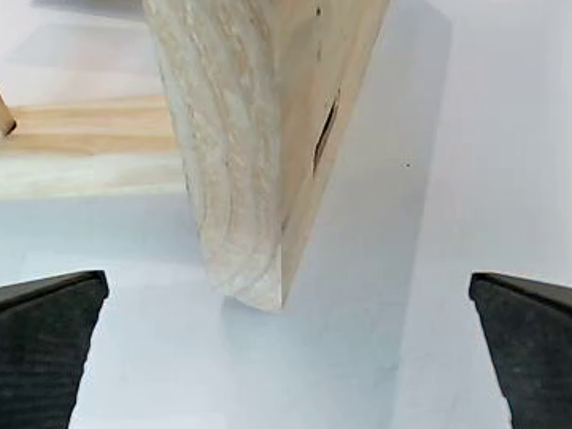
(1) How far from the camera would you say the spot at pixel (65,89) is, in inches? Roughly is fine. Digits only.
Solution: 10
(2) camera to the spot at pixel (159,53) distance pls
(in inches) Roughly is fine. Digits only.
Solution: 4
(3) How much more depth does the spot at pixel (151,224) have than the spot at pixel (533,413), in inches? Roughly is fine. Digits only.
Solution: 4
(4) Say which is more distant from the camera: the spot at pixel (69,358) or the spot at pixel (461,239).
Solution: spot at pixel (461,239)
